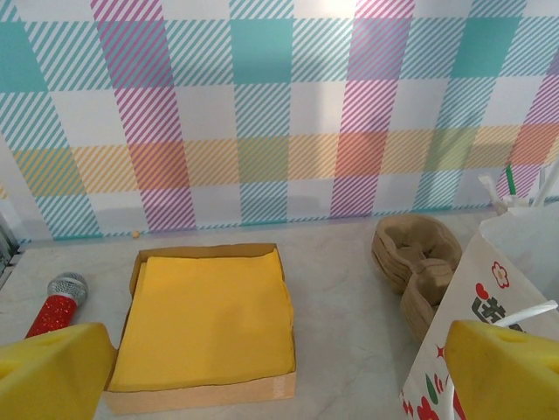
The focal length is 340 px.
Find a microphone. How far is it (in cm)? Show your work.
Pixel: (54, 306)
Edges: (45, 302), (74, 315)
Size in pixels = sqrt((74 - 45)**2 + (315 - 302)**2) = 32 px
True size ~ 4.0 cm
Distance = focal length * true size / size in pixels = 340 * 4.0 / 32 = 42.5 cm
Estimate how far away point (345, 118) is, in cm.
57.3
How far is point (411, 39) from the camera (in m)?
0.511
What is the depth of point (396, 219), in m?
0.524
